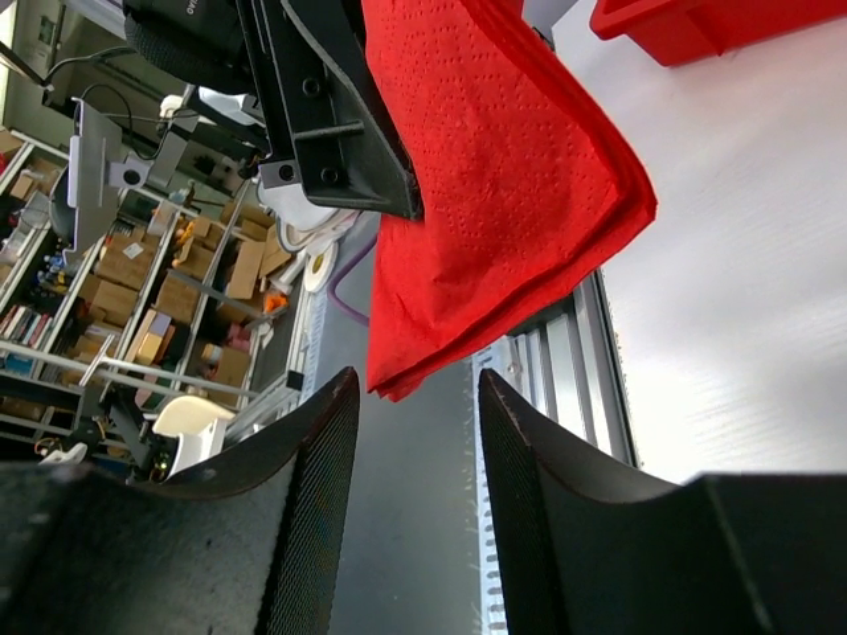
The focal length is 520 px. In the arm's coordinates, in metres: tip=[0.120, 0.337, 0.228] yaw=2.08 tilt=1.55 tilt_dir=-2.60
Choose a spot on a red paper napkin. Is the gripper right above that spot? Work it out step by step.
Red paper napkin: pixel (536, 192)
Spot straight below the gripper: (415, 379)
Offset right in the picture: about 0.067 m
Offset up in the picture: about -0.001 m
Picture right, in the arm's axes = (cos(yaw), sin(yaw)) = (cos(2.08), sin(2.08)) = (-0.487, 0.873)
Picture up, in the arm's axes = (-sin(yaw), cos(yaw)) = (-0.873, -0.487)
Move = offset right * picture right + offset up * picture up = 0.067 * (-0.487, 0.873) + (-0.001) * (-0.873, -0.487) = (-0.032, 0.059) m
Goal = tip + move = (0.120, 0.337) + (-0.032, 0.059) = (0.088, 0.396) m
Length of the move = sqrt((-0.032)^2 + 0.059^2) = 0.067 m
Lined up (within 0.02 m)? 0.067 >= 0.02, so no
